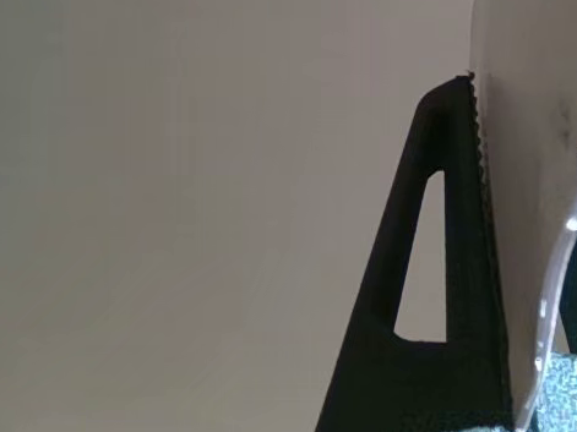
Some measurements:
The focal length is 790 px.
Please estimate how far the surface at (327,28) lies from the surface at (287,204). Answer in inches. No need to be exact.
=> around 4 in
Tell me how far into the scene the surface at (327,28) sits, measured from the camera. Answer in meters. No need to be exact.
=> around 0.40 m
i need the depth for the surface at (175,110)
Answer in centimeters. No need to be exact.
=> around 54 cm
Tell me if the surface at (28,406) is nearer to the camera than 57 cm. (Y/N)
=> N
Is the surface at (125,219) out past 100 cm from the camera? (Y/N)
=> N
